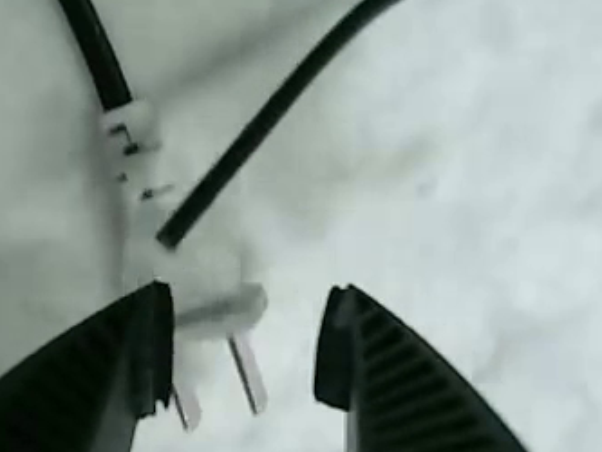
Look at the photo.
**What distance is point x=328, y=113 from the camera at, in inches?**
5 inches

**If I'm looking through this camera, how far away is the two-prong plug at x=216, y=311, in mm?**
136 millimetres

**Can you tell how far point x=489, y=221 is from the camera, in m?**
0.14 metres

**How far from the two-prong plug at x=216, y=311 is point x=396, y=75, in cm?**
5 centimetres

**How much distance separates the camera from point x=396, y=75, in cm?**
13 centimetres

